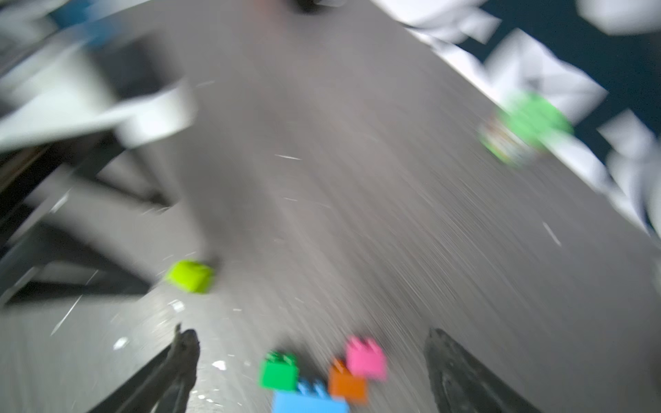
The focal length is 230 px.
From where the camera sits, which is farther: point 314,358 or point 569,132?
point 569,132

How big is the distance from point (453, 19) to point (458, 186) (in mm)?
292

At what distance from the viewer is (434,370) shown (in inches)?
2.98

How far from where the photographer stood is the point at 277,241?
28.2 cm

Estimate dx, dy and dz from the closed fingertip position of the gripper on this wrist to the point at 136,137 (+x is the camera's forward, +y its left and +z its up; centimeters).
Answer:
(3.7, 10.5, 8.9)

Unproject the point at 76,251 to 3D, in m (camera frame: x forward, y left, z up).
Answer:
(0.127, 0.133, -0.022)

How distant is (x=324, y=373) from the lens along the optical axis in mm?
232

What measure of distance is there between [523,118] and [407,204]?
180 millimetres

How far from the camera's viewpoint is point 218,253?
10.85 inches

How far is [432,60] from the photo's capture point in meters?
0.412

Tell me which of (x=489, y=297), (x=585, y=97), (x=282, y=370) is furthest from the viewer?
(x=585, y=97)

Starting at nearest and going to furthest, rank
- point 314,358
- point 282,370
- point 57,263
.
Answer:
point 57,263
point 282,370
point 314,358

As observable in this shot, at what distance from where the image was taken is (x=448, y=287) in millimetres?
265

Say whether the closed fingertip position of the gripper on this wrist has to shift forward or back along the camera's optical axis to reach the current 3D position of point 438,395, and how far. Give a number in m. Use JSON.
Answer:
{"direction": "back", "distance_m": 0.025}

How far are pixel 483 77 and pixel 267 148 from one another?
1.277ft

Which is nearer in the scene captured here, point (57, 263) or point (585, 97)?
point (57, 263)

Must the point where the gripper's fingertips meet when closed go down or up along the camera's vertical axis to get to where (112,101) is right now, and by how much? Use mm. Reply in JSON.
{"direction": "up", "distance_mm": 102}

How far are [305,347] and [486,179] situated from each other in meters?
0.311

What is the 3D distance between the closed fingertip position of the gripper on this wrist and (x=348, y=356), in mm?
172

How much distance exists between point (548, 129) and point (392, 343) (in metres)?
0.310

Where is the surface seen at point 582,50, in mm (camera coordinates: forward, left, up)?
(299, -342, 190)

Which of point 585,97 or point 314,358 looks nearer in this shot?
point 314,358

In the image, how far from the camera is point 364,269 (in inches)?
10.65

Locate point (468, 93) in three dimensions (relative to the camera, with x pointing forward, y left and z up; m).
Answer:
(0.384, -0.249, 0.179)

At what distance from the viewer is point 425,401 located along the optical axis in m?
0.081

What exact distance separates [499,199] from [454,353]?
0.315m

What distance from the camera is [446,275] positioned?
269 mm
